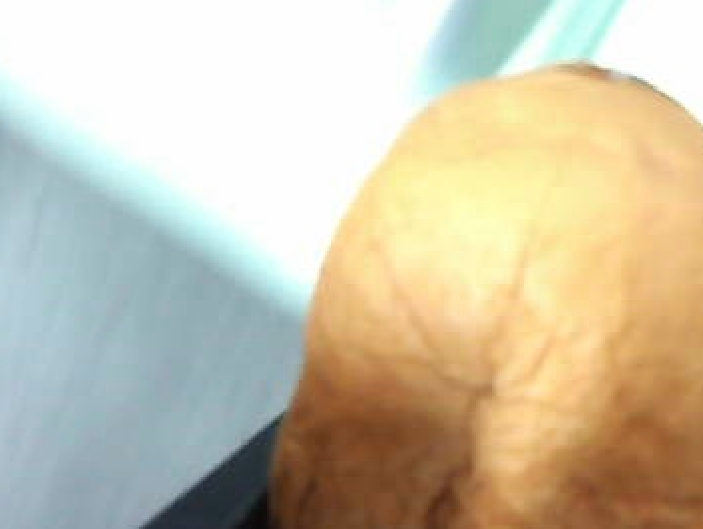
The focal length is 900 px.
The estimated depth of the spot at pixel (372, 240) from the camera is 0.084 meters.
From the lens, the potato at (521, 401) is about 0.078 meters away.
Of the spot at pixel (254, 407) and the spot at pixel (424, 258), nearest the camera position is the spot at pixel (424, 258).
Comparing how far the spot at pixel (334, 125) and the spot at pixel (428, 171) are from the camera, the nearer is the spot at pixel (428, 171).
Judging by eye, the spot at pixel (535, 491) is 0.077 meters from the camera.
The camera's distance to the spot at pixel (344, 344) comes out to 0.085 meters.
Taking depth into account, the potato at (521, 401) and the spot at pixel (424, 258) are 0.015 meters apart.
